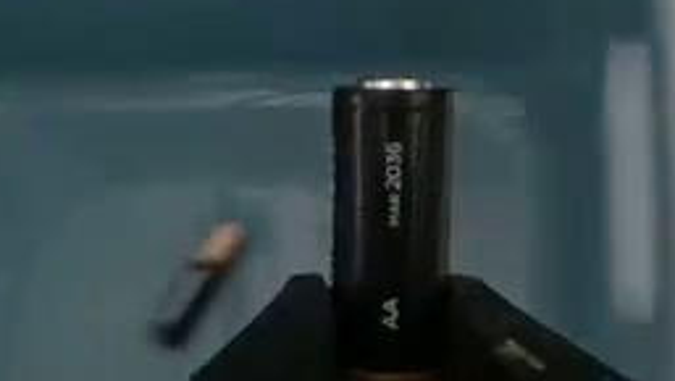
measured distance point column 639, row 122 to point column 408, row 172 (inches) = 4.0
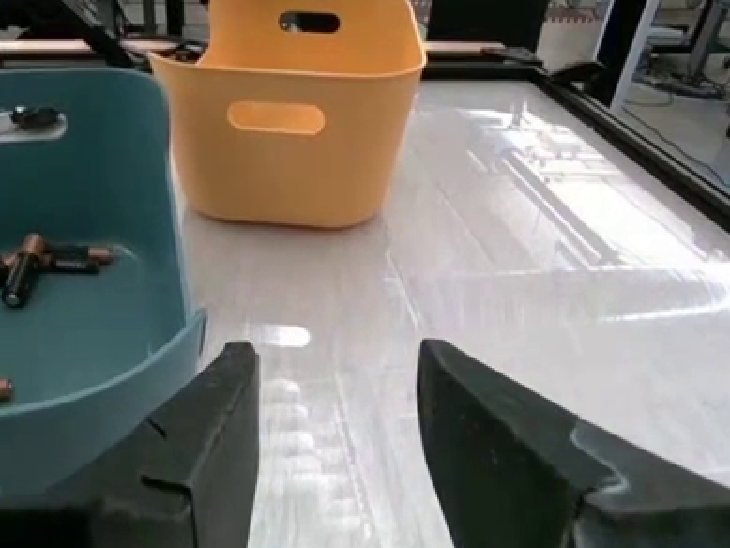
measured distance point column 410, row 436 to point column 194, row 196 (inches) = 9.1
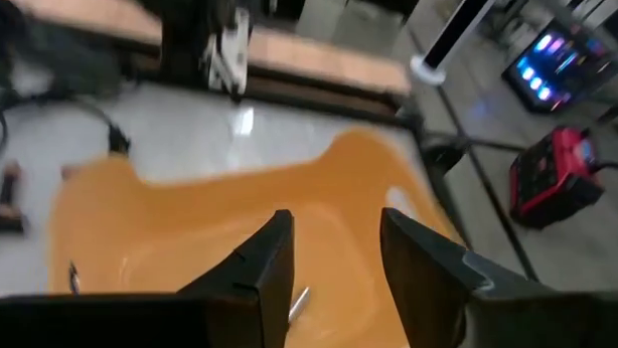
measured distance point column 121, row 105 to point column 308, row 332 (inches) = 12.5
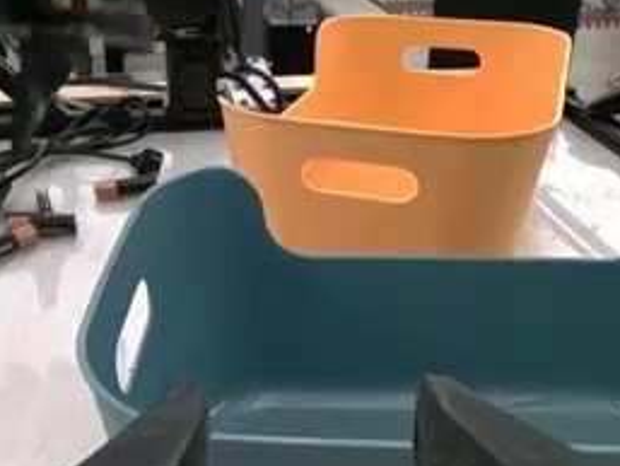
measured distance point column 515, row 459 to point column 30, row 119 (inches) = 17.9
